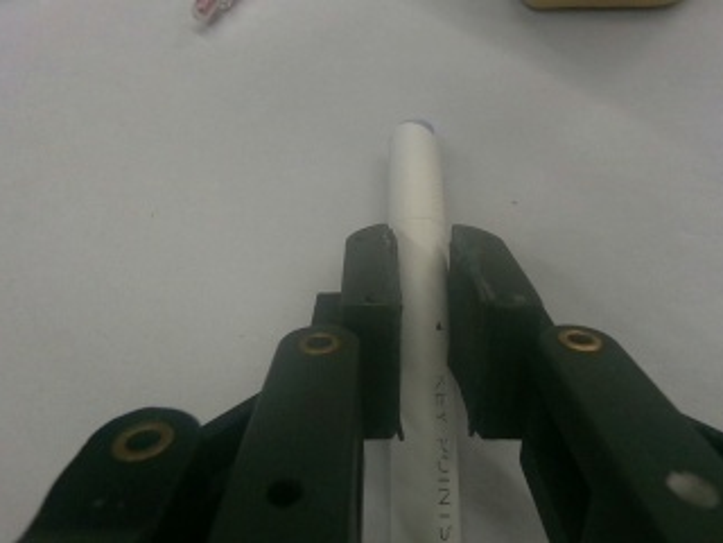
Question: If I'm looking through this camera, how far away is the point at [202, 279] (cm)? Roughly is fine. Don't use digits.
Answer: twelve centimetres

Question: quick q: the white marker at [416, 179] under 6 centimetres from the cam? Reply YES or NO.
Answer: NO

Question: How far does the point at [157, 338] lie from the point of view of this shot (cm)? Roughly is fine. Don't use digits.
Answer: twelve centimetres

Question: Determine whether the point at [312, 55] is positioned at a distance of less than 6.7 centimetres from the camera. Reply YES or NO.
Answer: NO

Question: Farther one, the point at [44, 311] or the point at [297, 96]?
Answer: the point at [297, 96]

